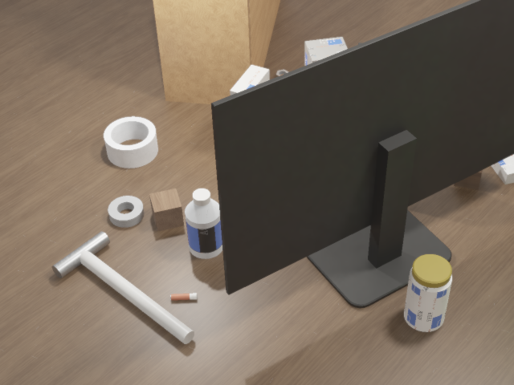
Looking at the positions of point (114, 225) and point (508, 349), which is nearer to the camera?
point (508, 349)

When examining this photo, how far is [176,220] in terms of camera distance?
62.84 inches

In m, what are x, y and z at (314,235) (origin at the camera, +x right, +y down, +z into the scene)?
(0.092, 0.069, 1.395)

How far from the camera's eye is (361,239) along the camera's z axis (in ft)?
5.117

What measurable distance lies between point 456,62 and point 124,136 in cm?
73.8

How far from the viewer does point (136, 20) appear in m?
2.116

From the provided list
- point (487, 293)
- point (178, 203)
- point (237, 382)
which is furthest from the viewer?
point (178, 203)

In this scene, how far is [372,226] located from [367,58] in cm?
35.4

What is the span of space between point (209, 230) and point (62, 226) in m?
0.302

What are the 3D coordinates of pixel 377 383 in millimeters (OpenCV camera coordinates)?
(187, 298, 1352)

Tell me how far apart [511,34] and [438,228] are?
15.48 inches

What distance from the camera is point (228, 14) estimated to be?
170.5 centimetres

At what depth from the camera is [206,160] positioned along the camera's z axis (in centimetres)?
174.0

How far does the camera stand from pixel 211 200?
4.913ft

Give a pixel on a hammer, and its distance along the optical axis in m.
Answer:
(120, 285), 1.479 m

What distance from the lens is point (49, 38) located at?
6.792ft

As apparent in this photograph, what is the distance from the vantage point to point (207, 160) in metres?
1.740
